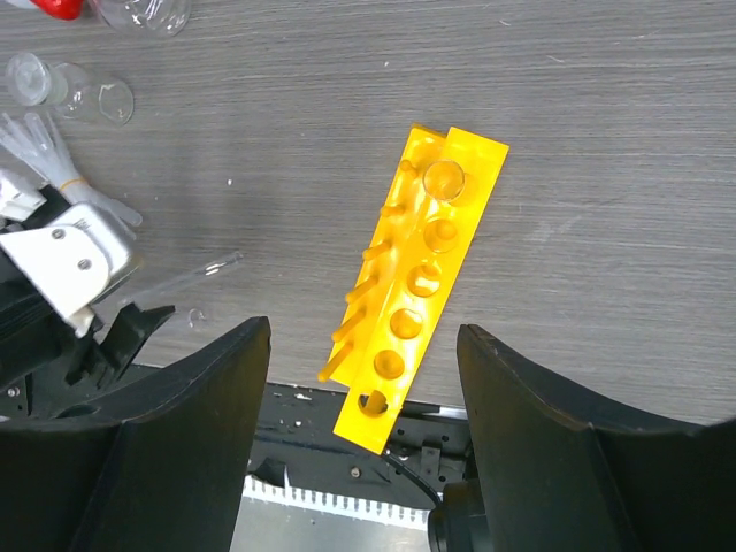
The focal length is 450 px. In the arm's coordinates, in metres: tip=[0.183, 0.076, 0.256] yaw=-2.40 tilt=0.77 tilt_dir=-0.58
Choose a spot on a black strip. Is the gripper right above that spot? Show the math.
Black strip: at (311, 420)
Where the gripper would land: (419, 273)
Offset right in the picture ≈ -0.113 m
Offset up in the picture ≈ -0.159 m
Picture right, in the arm's axes = (cos(yaw), sin(yaw)) = (cos(-2.40), sin(-2.40)) = (-0.737, -0.675)
Picture up, in the arm's axes = (-sin(yaw), cos(yaw)) = (0.675, -0.737)
Move = offset right × picture right + offset up × picture up = -0.113 × (-0.737, -0.675) + (-0.159) × (0.675, -0.737) = (-0.024, 0.193) m
New position = tip + move = (0.183, 0.076) + (-0.024, 0.193) = (0.159, 0.269) m
Distance to move = √((-0.024)² + 0.193²) = 0.194 m
Lined up (within 0.02 m)? 0.194 ≥ 0.02, so no
